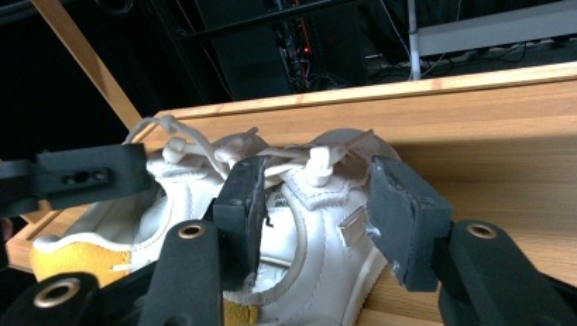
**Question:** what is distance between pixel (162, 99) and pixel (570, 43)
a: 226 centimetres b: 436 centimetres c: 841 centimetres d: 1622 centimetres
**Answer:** a

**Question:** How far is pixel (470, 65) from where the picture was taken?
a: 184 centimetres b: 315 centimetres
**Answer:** a

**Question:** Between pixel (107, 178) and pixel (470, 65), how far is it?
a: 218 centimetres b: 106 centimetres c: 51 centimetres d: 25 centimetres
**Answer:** a

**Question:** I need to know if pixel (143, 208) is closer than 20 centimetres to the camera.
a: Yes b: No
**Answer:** a

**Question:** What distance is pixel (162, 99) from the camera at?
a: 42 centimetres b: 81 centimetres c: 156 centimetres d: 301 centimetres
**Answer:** c

